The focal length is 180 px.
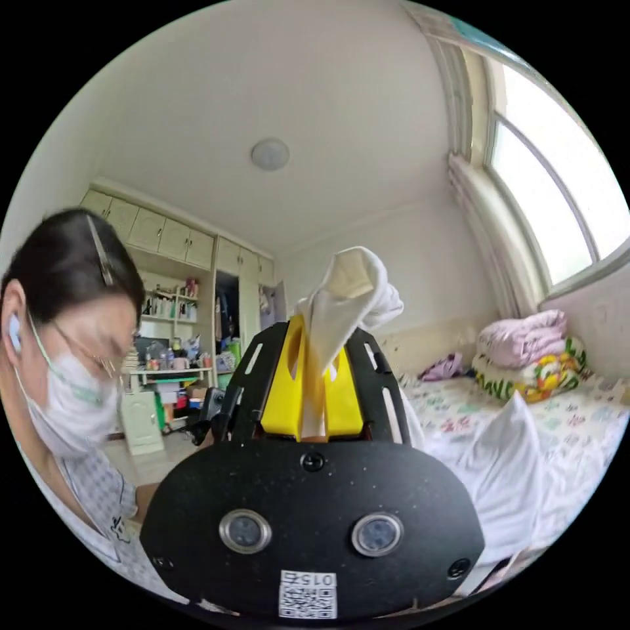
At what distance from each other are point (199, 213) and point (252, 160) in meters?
1.061

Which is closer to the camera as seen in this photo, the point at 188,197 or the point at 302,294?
the point at 188,197

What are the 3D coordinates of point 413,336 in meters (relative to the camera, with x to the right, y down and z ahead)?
(1.184, 0.220, 2.011)

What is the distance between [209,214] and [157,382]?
2148 millimetres

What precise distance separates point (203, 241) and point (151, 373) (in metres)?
1.807

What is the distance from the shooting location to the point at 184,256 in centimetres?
190.8

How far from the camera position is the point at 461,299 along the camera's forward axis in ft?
5.810

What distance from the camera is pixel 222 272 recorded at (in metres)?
2.343

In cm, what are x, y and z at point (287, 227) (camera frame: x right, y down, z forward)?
(-39.3, -136.1, 257.8)

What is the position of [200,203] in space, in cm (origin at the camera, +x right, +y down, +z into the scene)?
(-142.5, -143.8, 179.7)

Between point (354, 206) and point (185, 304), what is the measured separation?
8.817ft

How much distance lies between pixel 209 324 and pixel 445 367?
2711 millimetres

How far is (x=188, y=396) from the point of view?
71.59 inches

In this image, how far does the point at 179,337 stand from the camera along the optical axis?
81.41 inches

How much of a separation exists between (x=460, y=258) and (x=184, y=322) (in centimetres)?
368.9

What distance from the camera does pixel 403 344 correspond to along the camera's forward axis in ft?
6.702

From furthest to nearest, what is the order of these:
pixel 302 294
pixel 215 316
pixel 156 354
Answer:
pixel 302 294 → pixel 215 316 → pixel 156 354

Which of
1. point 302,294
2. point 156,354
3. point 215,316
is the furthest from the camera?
point 302,294

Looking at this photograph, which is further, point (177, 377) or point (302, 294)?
point (302, 294)

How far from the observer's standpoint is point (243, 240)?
2.686 meters

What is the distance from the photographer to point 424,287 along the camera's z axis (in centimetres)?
201.5

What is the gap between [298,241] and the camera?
294.3 centimetres
